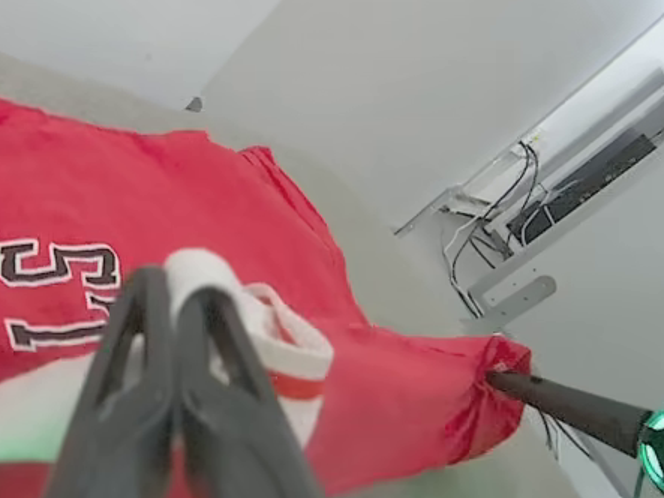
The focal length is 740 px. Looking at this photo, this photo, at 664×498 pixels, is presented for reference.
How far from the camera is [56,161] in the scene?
33.8 cm

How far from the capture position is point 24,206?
0.997 feet

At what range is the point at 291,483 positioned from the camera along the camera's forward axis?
7.4 centimetres

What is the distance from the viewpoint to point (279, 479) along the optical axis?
7.5 cm

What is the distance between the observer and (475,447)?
451mm
